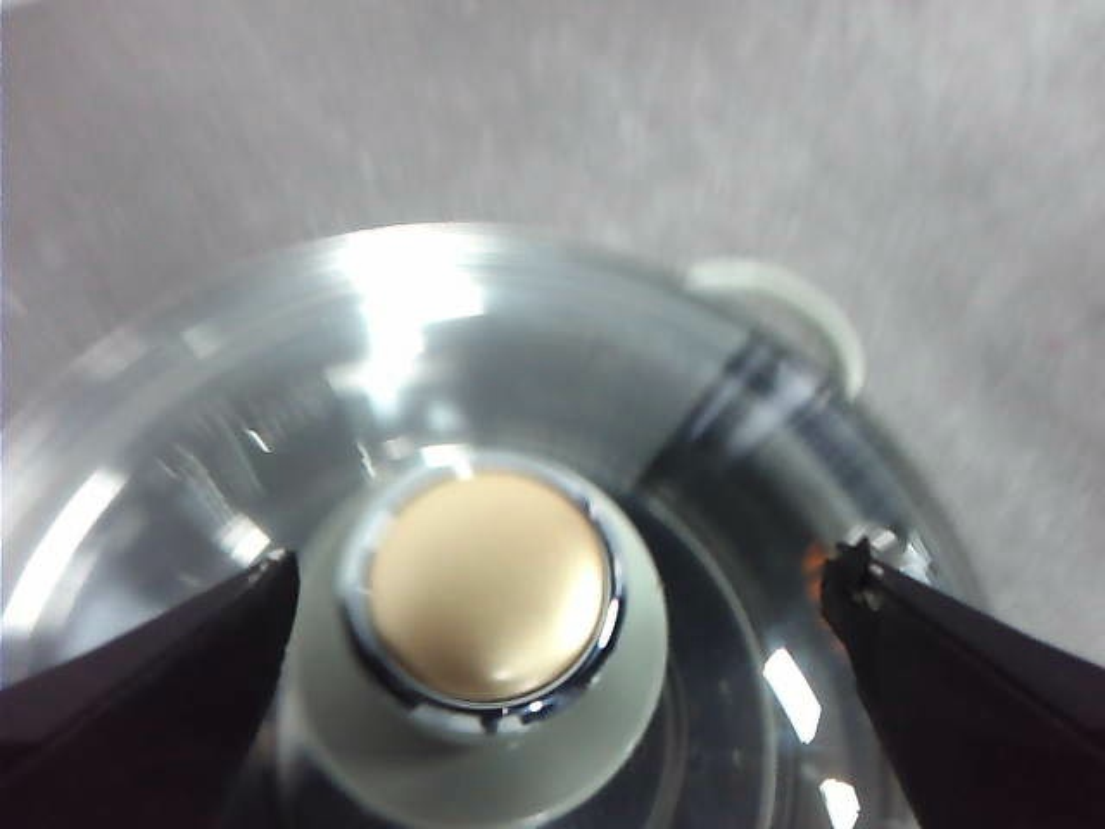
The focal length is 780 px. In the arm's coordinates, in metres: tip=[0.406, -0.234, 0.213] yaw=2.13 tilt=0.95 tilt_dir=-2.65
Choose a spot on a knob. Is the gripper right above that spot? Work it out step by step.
Knob: at (487, 589)
Going straight down, the gripper lands at: (562, 585)
Offset right in the image ~ -0.013 m
Offset up in the image ~ -0.001 m
Image right, in the arm's axes = (cos(yaw), sin(yaw)) = (cos(2.13), sin(2.13)) = (-0.531, 0.848)
Image up, in the arm's axes = (-sin(yaw), cos(yaw)) = (-0.848, -0.531)
Move = offset right * image right + offset up * image up = -0.013 * (-0.531, 0.848) + (-0.001) * (-0.848, -0.531) = (0.008, -0.010) m
New position = tip + move = (0.406, -0.234) + (0.008, -0.010) = (0.414, -0.244) m
Length of the move = sqrt(0.008**2 + (-0.010)**2) = 0.013 m
Lined up (within 0.02 m)? 0.013 < 0.02, so yes
